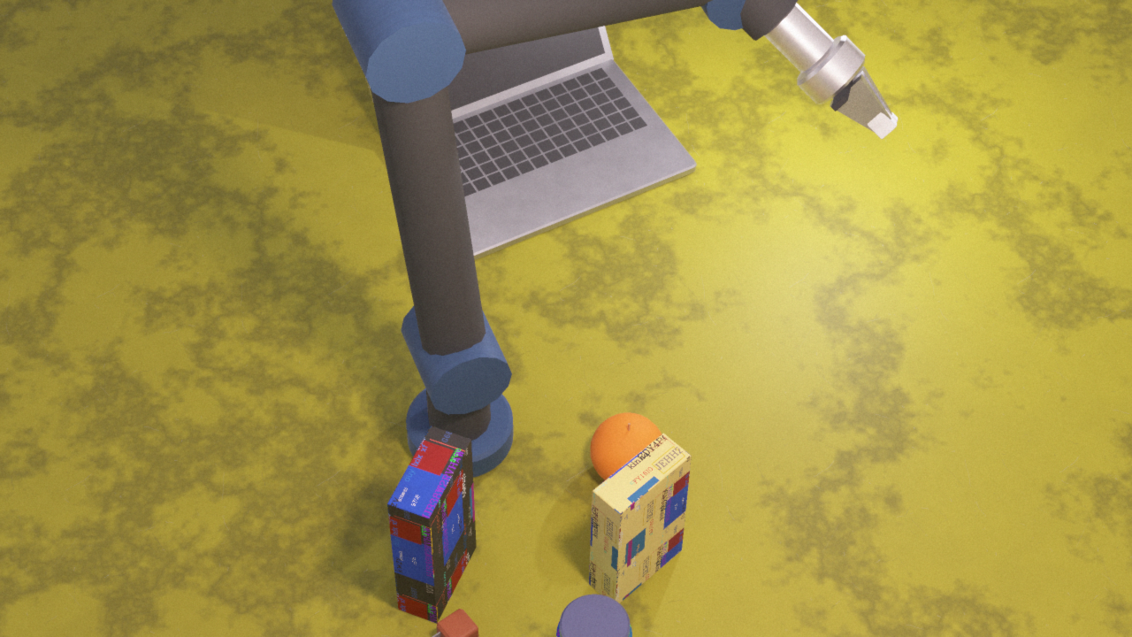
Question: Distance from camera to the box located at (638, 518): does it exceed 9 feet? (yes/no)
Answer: no

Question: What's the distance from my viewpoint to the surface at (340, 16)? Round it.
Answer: 5 feet

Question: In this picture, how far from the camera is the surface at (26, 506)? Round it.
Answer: 7 feet

